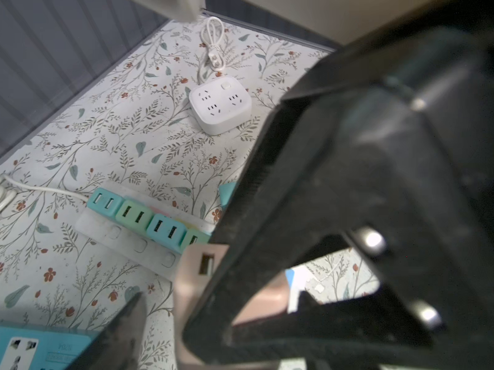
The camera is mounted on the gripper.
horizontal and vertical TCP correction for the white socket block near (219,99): Right: 0.00m / up: 0.05m.
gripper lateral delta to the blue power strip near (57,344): Left: 0.18m.
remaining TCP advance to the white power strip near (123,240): 0.15m.
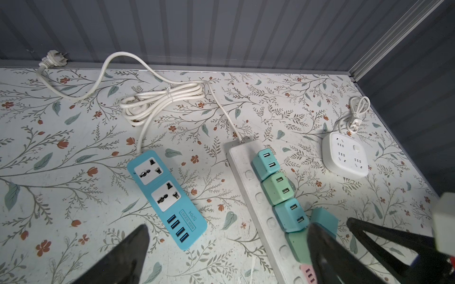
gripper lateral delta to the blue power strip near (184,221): Left: 0.06m.
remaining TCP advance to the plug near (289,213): 0.11m.
